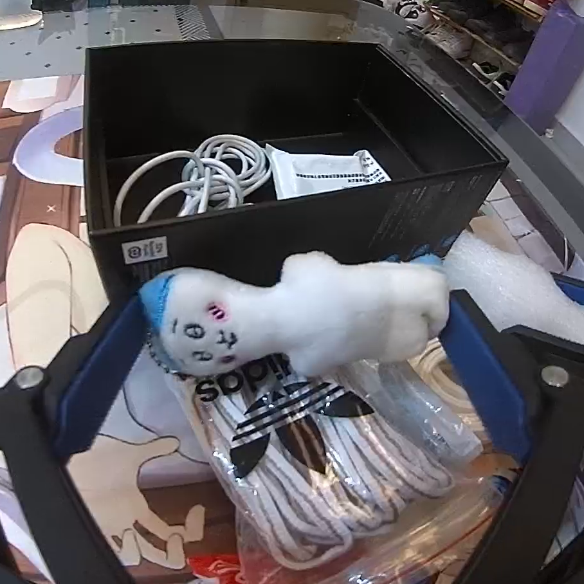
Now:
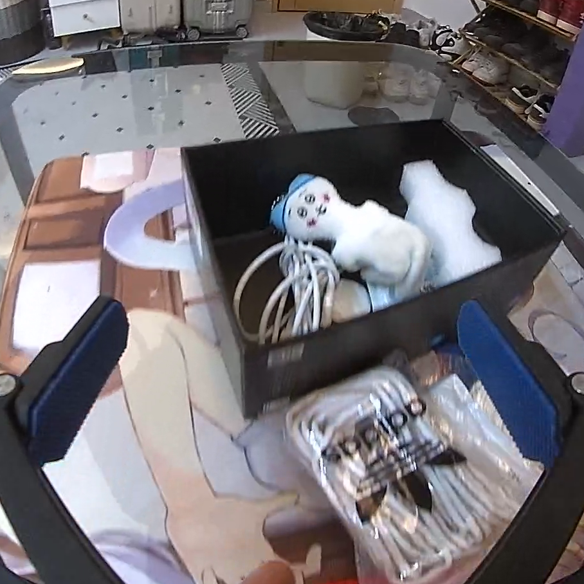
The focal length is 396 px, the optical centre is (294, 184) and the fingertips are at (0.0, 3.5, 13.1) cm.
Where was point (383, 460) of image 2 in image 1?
[269, 402]
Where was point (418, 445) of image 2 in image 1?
[313, 388]
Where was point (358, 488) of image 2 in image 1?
[235, 434]
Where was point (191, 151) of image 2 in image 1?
[95, 51]
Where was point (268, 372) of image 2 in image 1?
[129, 274]
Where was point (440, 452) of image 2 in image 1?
[340, 398]
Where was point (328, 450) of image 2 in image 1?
[204, 384]
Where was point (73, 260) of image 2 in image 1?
out of view
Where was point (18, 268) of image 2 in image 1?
out of view
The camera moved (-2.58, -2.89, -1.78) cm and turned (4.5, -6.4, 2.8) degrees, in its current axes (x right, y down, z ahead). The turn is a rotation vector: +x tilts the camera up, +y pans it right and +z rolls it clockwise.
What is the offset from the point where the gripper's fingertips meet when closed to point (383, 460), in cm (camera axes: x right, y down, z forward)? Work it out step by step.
In image 1: (269, 402)
Lens distortion: too large to triangulate
Depth ≈ 11.9 cm
Right of the camera ≈ 3.3 cm
Down from the camera ≈ 10.3 cm
From the fingertips = (right, down, depth) − fingertips = (3.3, 10.3, 11.9) − (0.0, 3.5, 13.1) = (3.3, 6.8, -1.2) cm
If I closed now, would that point be between the fingertips? no
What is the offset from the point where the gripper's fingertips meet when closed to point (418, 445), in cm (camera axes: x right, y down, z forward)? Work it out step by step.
In image 1: (313, 388)
Lens distortion: too large to triangulate
Depth ≈ 12.2 cm
Right of the camera ≈ 4.7 cm
Down from the camera ≈ 10.0 cm
From the fingertips = (right, down, depth) − fingertips = (4.7, 10.0, 12.2) − (0.0, 3.5, 13.1) = (4.7, 6.5, -0.9) cm
If I closed now, would that point be between the fingertips? no
